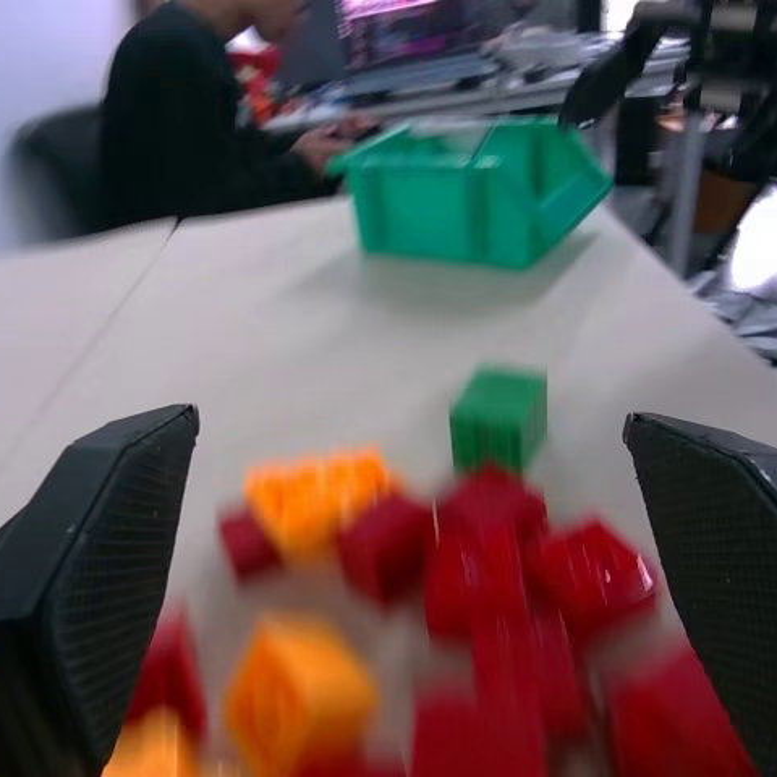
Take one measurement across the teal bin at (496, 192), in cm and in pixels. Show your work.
Physical size ~ 18.6 cm
Opposite edges: (351, 198), (610, 189)
Apparent size = sqrt((610 - 351)**2 + (198 - 189)**2) = 259 px
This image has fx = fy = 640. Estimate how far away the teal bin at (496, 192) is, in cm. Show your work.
Distance from the camera = focal length * physical size / apparent size = 640 * 18.6 / 259 = 46.0 cm
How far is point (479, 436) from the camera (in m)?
0.251
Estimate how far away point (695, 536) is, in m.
0.083
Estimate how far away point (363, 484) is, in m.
0.231
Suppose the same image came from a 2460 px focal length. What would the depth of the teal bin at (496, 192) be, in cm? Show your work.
Distance from the camera = focal length * physical size / apparent size = 2460 * 18.6 / 259 = 176.7 cm
